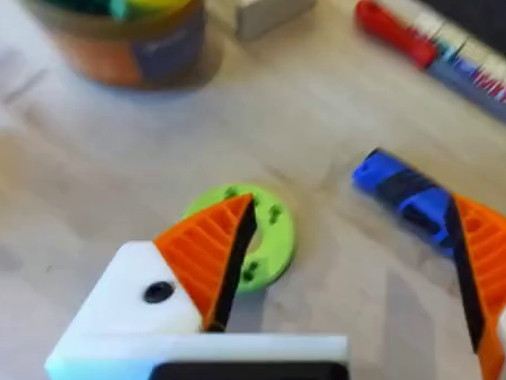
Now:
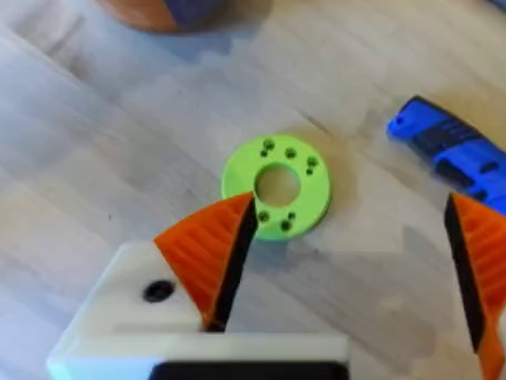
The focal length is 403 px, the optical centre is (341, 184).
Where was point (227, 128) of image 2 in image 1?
[187, 179]
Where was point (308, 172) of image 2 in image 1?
[271, 221]
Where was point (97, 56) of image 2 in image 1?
[55, 107]
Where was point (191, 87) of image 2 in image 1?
[153, 139]
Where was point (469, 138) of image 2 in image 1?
[431, 186]
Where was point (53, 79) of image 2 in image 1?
[3, 127]
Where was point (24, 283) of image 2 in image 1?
out of view
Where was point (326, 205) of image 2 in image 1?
[290, 255]
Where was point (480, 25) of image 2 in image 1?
[429, 95]
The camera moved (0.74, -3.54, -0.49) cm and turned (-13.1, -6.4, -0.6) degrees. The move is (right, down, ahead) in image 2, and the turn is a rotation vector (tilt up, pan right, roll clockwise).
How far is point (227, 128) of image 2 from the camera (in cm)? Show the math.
Match in image 1: (187, 179)
Lens distortion: small
Without the rotation = (187, 179) rotated by (13.1, 6.4, 0.6) degrees = (234, 85)
Shift in y = 85 - 128 = -43 px
Pixels from centre = 85 - 184 = -99 px
Depth = (focal length · move down - pixels from centre · move ahead) / shift = (403 · (-3.54) - (-99) · (-0.49)) / (-43) = (-1426.62 - 48.51) / (-43) = -1475.13 / (-43) = 34.3 cm
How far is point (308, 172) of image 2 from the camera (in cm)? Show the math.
Match in image 1: (271, 221)
Lens distortion: small
Without the rotation = (271, 221) rotated by (13.1, 6.4, 0.6) degrees = (317, 128)
Shift in y = 128 - 172 = -44 px
Pixels from centre = 128 - 184 = -56 px
Depth = (focal length · move down - pixels from centre · move ahead) / shift = (403 · (-3.54) - (-56) · (-0.49)) / (-44) = (-1426.62 - 27.44) / (-44) = -1454.06 / (-44) = 33.0 cm
